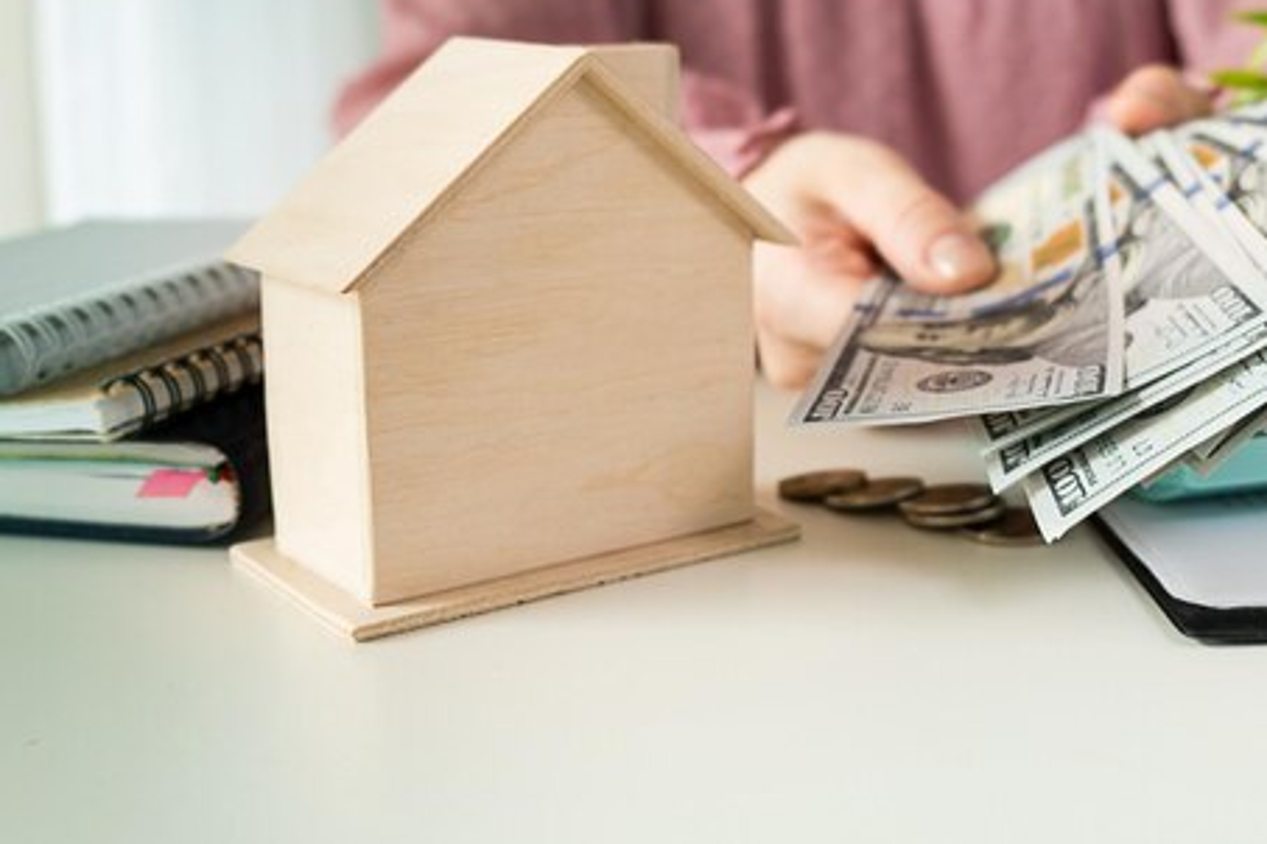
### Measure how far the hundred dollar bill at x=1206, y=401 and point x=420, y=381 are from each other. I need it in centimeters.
15.0

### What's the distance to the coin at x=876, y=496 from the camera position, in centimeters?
56.8

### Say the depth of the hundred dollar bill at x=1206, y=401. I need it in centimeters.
51.7

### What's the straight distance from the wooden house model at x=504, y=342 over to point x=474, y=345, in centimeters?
0.7

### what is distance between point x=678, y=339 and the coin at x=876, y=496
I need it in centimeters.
6.5

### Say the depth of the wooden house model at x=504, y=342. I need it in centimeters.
50.5

